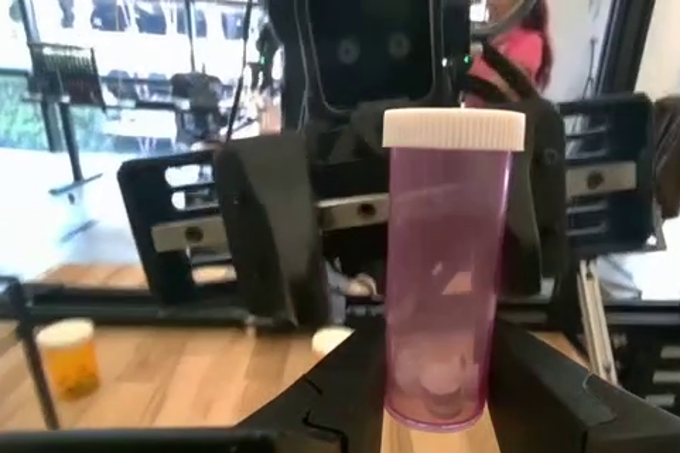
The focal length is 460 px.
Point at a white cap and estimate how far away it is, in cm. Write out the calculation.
Pixel: (420, 128)
Opposite edges: (383, 126), (524, 130)
Apparent size = sqrt((524 - 383)**2 + (130 - 126)**2) = 141 px
Physical size ~ 2.6 cm
Distance from the camera = focal length * physical size / apparent size = 460 * 2.6 / 141 = 8.5 cm
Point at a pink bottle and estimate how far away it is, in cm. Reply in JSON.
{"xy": [451, 143], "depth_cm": 8.3}
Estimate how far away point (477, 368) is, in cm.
9.7
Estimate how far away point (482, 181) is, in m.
0.09
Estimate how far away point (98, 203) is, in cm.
350.3
